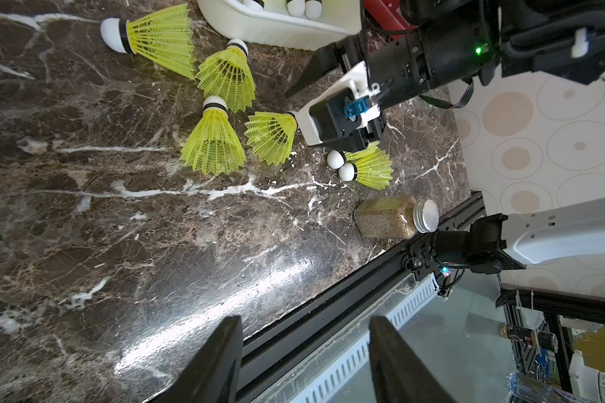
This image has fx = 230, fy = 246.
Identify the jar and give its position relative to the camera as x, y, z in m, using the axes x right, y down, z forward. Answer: 0.126, 0.030, 0.326
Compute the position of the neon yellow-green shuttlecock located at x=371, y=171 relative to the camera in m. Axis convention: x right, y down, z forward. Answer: 0.106, -0.035, 0.368
